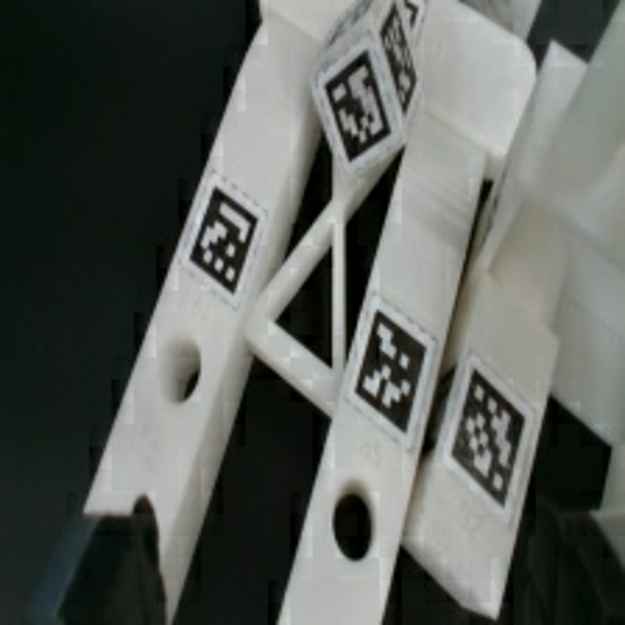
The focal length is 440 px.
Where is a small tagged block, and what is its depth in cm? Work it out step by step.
Position in the image: (366, 82)
Opposite edges: (313, 84), (416, 89)
Apparent size = √((416 − 313)² + (89 − 84)²) = 103 px
Real size ≈ 4.0 cm
Distance from the camera = focal length × real size / apparent size = 440 × 4.0 / 103 = 17.1 cm
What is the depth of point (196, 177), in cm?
20.8
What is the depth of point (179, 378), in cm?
17.6
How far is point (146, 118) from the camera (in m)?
0.21
